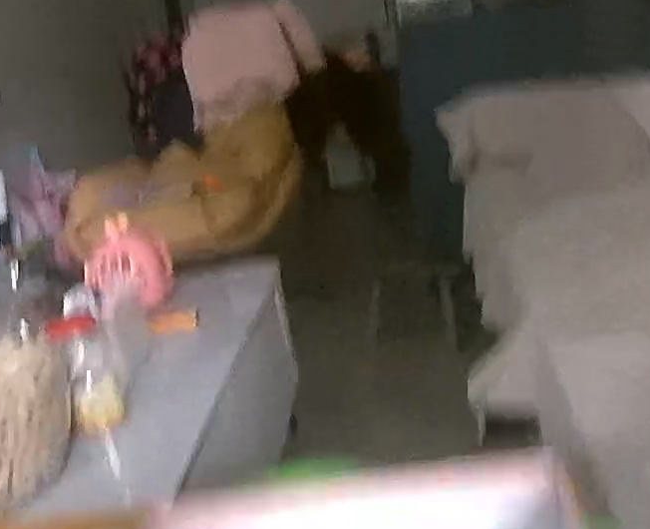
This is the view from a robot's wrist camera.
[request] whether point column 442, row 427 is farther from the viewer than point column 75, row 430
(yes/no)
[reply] yes
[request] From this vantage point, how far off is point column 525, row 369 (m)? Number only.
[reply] 0.97
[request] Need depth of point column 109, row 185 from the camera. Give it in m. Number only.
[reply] 2.32
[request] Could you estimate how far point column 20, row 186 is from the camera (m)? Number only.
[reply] 3.67
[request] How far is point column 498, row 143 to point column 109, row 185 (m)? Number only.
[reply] 1.20
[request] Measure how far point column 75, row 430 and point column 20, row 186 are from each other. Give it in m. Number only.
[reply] 3.13
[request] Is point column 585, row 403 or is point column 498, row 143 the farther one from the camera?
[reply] point column 498, row 143
